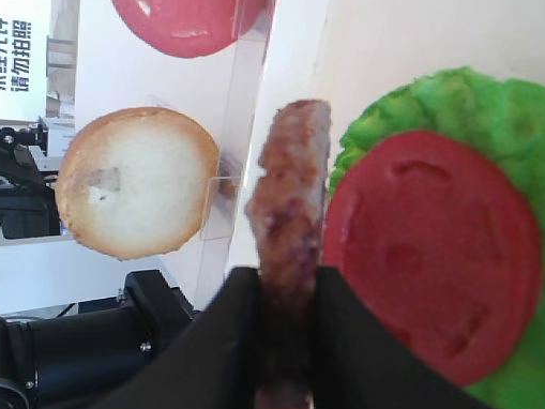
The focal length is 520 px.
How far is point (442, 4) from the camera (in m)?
0.19
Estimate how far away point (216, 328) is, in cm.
8.9
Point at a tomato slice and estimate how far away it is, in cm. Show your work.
Pixel: (429, 254)
Opposite edges: (357, 162), (524, 329)
Size in pixels = √((524 - 357)² + (329 - 162)²) = 236 px
True size ≈ 7.5 cm
Distance from the camera = focal length × true size / size in pixels = 520 × 7.5 / 236 = 16.5 cm
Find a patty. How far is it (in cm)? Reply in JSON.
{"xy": [289, 201], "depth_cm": 10.8}
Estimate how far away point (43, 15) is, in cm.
258.7
